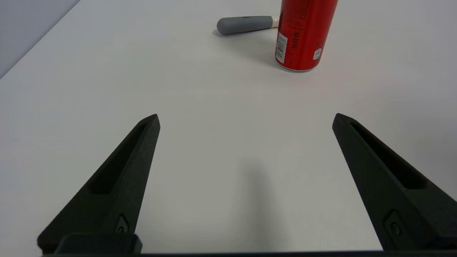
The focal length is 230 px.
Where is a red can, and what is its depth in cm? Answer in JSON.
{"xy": [307, 14], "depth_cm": 23.0}
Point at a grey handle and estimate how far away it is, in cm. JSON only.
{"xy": [232, 25], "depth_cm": 33.0}
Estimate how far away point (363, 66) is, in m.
0.291
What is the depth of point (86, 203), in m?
0.069
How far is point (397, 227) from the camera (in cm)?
7.5
